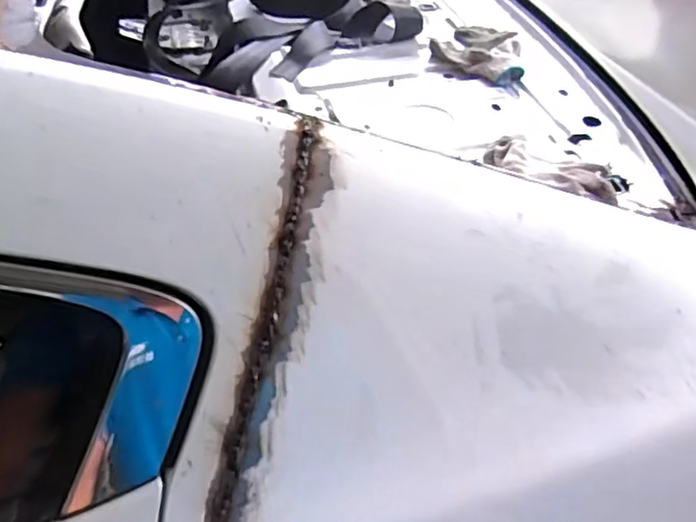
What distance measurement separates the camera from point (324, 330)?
44.2 cm

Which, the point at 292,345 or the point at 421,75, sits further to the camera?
the point at 421,75

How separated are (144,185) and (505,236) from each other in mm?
265

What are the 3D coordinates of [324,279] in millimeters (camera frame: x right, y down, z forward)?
(-16, 13, 436)

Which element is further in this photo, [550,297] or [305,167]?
[550,297]

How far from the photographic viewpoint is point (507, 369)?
496mm

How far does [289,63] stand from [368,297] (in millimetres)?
522

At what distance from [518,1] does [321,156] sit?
76.7 cm

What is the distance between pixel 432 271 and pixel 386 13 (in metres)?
0.607

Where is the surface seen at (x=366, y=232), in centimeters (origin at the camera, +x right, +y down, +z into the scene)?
(1.3, -2.0, 44.4)

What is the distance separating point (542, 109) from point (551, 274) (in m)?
0.363

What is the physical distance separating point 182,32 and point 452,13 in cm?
51.5

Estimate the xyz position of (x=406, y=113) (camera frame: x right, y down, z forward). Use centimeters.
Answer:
(7.2, -18.0, 76.1)

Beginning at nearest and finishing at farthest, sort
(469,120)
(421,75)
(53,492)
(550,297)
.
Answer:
(53,492), (550,297), (469,120), (421,75)

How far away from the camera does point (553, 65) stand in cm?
85.8

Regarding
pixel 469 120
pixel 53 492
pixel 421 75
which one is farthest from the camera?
pixel 421 75

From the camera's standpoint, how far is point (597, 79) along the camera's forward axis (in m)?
0.842

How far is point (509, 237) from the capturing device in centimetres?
48.3

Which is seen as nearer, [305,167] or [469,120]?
[305,167]

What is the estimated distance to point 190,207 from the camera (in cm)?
40.1

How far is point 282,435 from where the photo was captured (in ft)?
1.472

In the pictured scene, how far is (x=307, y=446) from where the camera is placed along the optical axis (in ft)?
1.485

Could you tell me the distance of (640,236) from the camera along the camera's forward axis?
22.25 inches
